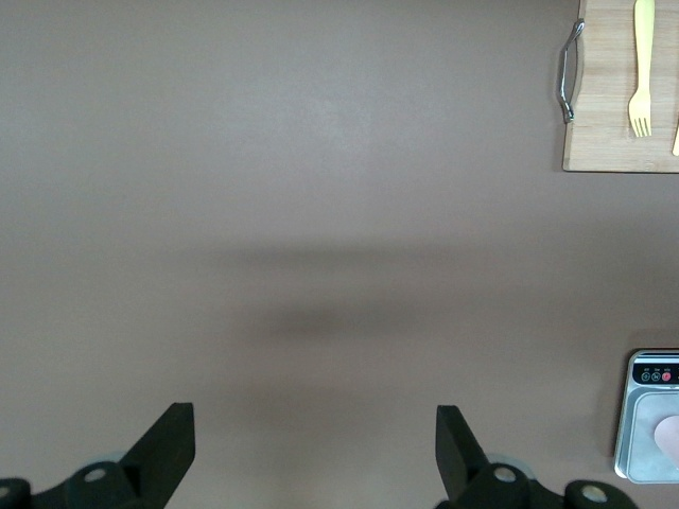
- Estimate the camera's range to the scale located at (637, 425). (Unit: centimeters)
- Close to 57.5cm.
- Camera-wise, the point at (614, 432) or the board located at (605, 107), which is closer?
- Going with the board located at (605, 107).
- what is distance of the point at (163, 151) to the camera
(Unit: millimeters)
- That's 523mm.
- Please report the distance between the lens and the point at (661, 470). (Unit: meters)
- That's 0.588m.
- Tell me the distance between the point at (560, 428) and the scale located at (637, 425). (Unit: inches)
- My estimate is 3.8in.
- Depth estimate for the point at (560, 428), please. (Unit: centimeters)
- The depth is 60.9cm.
